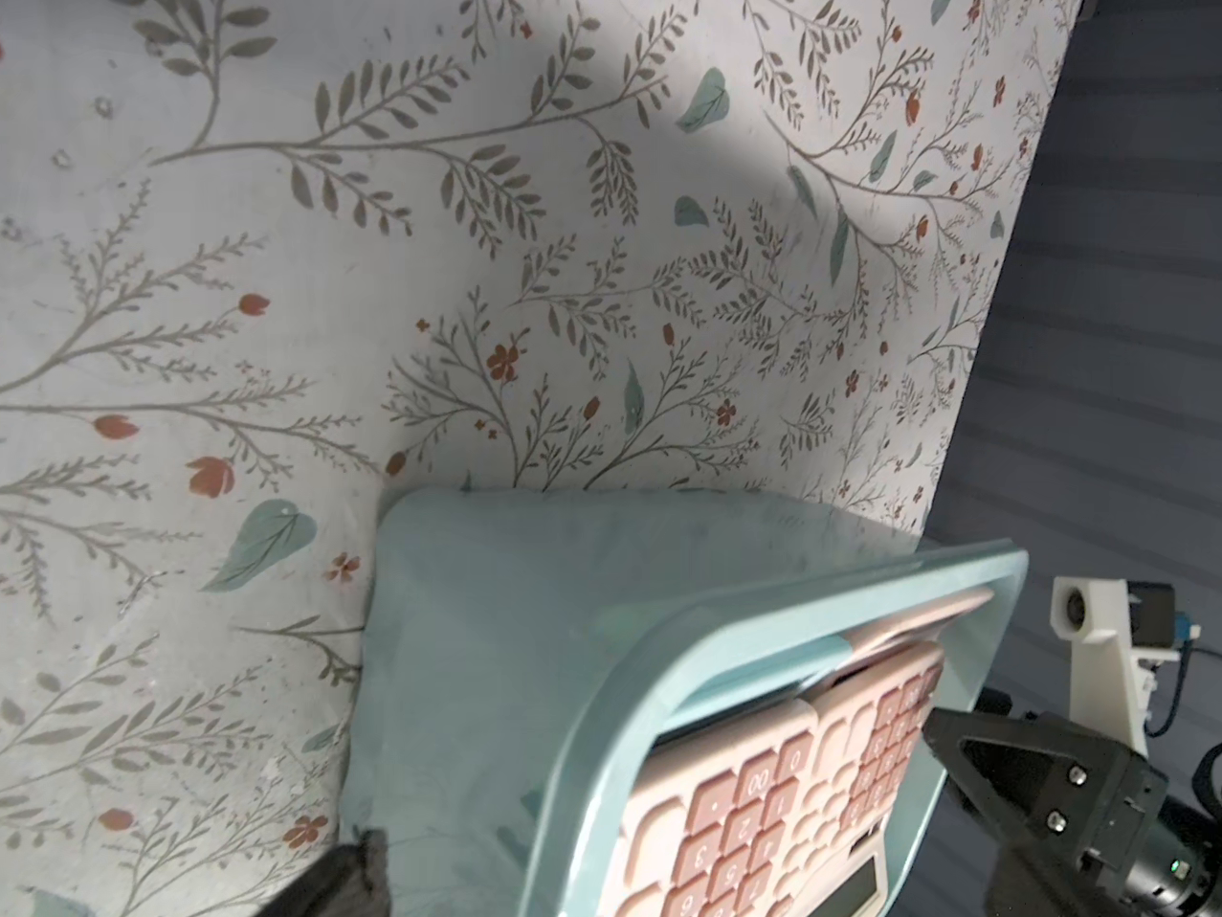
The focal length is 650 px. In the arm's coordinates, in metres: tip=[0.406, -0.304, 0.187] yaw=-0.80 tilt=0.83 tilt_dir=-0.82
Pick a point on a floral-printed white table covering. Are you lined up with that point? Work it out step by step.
Floral-printed white table covering: at (389, 213)
Going straight down, the gripper lands at: (275, 506)
Gap right in the image ≈ 0.049 m
Gap up in the image ≈ 0.074 m
Image right, in the arm's axes = (cos(yaw), sin(yaw)) = (cos(-0.80), sin(-0.80)) = (0.697, -0.717)
Image up, in the arm's axes = (-sin(yaw), cos(yaw)) = (0.717, 0.697)
Move = gap right * image right + gap up * image up = 0.049 * (0.697, -0.717) + 0.074 * (0.717, 0.697) = (0.087, 0.016) m
Goal = tip + move = (0.406, -0.304) + (0.087, 0.016) = (0.493, -0.288) m
Distance to move = sqrt(0.087^2 + 0.016^2) = 0.088 m
Lined up (within 0.02 m)? 0.088 >= 0.02, so no
